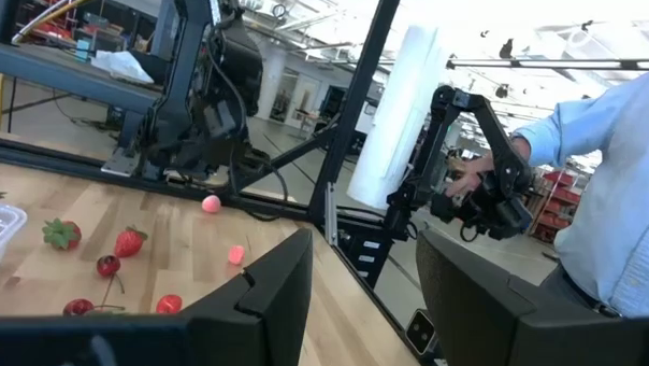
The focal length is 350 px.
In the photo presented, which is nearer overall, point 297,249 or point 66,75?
point 297,249

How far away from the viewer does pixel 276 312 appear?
64mm

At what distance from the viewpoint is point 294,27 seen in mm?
4537

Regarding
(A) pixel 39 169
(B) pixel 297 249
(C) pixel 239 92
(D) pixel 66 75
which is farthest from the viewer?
(D) pixel 66 75

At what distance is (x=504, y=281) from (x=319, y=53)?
15.806ft

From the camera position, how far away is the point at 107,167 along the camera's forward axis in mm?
671

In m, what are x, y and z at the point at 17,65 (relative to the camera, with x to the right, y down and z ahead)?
(-0.758, -0.291, 0.874)

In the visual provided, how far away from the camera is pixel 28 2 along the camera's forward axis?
94.6 cm

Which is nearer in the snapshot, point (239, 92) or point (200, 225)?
point (239, 92)

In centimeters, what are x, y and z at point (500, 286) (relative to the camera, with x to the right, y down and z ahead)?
(3.5, 2.1, 6.8)

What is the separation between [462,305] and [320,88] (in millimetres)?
4528

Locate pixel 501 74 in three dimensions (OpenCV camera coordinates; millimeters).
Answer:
(2295, -1403, 4432)

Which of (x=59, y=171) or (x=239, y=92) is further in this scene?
(x=59, y=171)

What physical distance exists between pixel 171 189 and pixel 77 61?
2.117 ft

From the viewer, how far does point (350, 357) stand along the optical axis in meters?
0.42

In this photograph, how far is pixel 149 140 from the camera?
66.1 cm

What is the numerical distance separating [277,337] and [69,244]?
0.49m

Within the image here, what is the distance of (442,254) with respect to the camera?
0.09 meters

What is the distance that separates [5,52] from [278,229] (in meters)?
0.81

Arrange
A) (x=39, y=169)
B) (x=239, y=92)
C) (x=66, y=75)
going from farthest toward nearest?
(x=66, y=75)
(x=39, y=169)
(x=239, y=92)

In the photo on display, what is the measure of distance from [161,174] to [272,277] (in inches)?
27.79

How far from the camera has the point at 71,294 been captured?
0.36 meters

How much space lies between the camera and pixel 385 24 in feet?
2.40
